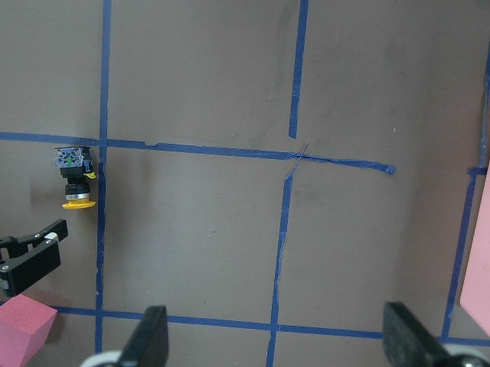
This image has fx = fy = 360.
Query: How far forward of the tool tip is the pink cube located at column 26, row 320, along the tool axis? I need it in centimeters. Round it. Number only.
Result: 27
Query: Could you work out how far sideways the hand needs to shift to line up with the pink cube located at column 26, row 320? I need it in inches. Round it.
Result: 12 to the left
